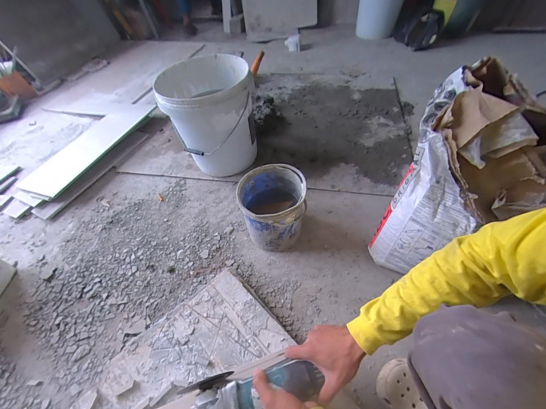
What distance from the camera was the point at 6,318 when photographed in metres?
0.618

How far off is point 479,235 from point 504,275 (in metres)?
0.059

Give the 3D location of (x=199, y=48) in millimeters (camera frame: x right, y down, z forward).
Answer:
(-486, -1031, 1516)

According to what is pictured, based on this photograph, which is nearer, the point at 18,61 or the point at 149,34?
the point at 18,61

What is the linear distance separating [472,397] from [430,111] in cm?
43.4

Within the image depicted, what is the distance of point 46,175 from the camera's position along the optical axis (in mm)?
881

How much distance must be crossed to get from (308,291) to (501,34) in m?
1.854

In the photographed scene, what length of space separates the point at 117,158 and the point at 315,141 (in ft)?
2.742

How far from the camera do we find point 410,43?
1.292 meters

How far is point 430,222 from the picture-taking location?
1.497ft

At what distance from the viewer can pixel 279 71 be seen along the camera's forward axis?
128.6cm

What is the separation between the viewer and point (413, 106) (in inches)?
39.75

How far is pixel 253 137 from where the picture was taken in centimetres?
83.7

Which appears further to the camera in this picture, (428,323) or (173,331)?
(173,331)

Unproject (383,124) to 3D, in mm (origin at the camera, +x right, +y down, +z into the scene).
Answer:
(459, -333, 958)

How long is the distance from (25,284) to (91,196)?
0.328 meters

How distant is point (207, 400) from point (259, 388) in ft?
0.311

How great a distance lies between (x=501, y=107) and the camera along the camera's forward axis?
0.323 m

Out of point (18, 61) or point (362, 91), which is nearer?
point (362, 91)

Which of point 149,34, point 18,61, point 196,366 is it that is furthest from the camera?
point 149,34

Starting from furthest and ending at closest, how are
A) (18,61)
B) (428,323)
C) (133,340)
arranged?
(18,61)
(133,340)
(428,323)

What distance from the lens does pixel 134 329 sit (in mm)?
578

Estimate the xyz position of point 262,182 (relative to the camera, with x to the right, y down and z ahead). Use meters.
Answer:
(-0.029, -0.063, 0.666)
